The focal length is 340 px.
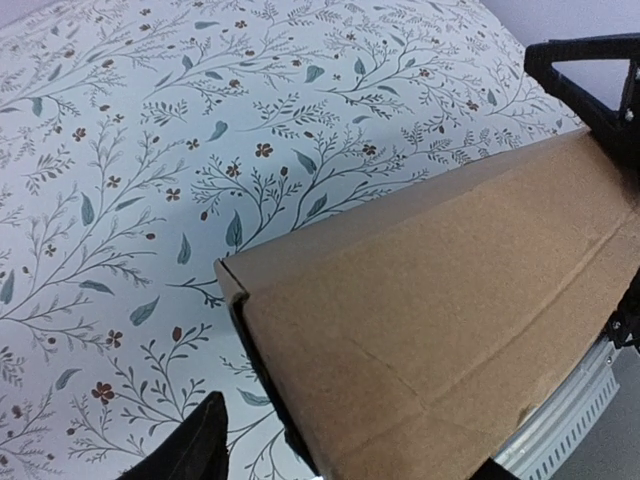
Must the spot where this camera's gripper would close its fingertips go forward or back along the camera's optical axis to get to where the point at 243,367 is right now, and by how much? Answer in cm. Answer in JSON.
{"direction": "forward", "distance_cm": 15.2}

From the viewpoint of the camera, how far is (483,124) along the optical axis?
383mm

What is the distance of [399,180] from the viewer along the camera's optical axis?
1.072 ft

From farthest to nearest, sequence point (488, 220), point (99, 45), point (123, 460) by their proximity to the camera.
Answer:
point (99, 45) > point (123, 460) > point (488, 220)

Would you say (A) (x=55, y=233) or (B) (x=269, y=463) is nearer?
(B) (x=269, y=463)

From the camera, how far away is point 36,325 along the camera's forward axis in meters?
0.218

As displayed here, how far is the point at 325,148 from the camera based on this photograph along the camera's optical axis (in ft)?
1.063

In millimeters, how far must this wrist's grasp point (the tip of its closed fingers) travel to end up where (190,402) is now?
182

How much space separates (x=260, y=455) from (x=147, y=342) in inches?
4.90

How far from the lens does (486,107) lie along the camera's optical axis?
39.7cm

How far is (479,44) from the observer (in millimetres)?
454

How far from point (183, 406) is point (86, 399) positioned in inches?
3.34

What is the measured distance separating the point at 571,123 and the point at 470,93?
0.735 feet

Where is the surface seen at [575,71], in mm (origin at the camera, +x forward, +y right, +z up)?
(457, 481, 305)

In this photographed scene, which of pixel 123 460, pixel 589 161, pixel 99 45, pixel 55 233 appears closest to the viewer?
pixel 589 161

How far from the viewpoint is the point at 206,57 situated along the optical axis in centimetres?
34.0

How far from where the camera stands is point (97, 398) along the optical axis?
0.212 meters

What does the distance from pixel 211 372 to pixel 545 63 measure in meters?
0.297

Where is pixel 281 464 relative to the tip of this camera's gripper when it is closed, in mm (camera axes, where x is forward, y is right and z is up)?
(130, -28, -125)

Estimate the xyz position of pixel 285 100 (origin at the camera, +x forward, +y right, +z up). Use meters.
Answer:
(0.336, -0.033, 0.141)

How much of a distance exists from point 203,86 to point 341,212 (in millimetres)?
199

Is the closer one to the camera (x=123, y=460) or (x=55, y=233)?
(x=123, y=460)

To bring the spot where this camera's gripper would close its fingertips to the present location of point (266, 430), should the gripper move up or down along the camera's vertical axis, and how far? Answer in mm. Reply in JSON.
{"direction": "down", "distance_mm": 97}

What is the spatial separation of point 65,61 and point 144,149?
0.205m

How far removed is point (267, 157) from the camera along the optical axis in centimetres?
30.9

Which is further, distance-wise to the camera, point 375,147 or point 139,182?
point 375,147

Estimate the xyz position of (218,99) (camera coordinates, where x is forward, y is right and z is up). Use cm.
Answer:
(32.3, -10.1, 14.0)
